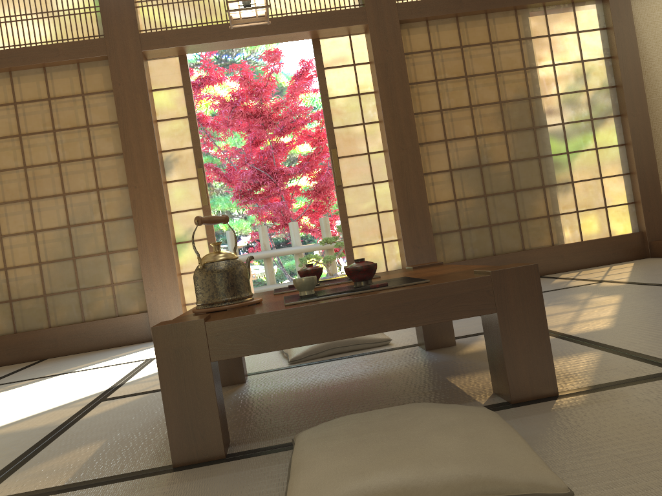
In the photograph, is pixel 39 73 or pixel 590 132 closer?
pixel 39 73

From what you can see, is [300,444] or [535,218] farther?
[535,218]

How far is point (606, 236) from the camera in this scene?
4831 mm

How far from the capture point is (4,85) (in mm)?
4412

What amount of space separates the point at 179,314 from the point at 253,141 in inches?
164

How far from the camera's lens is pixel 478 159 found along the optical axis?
187 inches

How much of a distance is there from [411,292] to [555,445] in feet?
1.59

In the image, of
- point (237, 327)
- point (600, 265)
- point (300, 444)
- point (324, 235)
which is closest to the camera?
point (300, 444)

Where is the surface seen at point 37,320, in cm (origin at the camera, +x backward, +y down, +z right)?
(-440, 55, -225)

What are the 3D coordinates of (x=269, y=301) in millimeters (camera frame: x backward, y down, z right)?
(-1778, 167, -191)

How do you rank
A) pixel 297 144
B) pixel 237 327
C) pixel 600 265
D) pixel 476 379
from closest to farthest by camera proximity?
pixel 237 327 → pixel 476 379 → pixel 600 265 → pixel 297 144

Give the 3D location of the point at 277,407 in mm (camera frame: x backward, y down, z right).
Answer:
(-1829, 508, -170)

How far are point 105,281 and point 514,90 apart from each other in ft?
12.0

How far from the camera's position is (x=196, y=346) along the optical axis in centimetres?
142

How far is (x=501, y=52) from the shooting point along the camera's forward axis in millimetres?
4782

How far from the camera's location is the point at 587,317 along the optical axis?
253 centimetres

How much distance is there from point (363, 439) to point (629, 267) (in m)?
3.82

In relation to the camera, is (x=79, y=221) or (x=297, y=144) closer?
(x=79, y=221)

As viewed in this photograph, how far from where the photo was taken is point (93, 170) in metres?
4.46

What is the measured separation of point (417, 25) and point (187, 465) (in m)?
4.21

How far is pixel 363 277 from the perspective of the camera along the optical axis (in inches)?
65.8

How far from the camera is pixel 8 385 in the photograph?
128 inches

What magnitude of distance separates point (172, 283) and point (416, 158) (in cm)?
216
